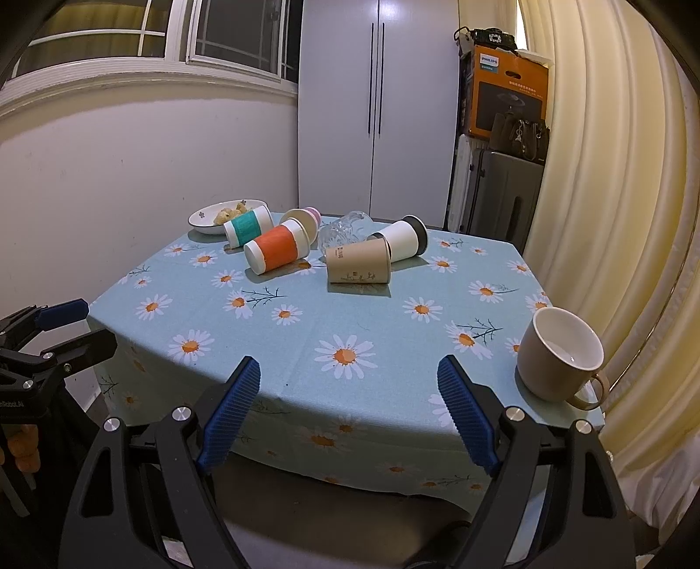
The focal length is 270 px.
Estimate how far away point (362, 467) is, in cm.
28.3
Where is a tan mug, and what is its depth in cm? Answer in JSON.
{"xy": [562, 340], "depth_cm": 24.7}
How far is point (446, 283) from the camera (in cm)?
41.0
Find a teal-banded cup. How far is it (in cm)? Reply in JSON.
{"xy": [251, 224], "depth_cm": 47.8}
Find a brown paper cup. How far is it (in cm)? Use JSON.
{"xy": [365, 263], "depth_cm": 36.6}
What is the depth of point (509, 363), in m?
0.267
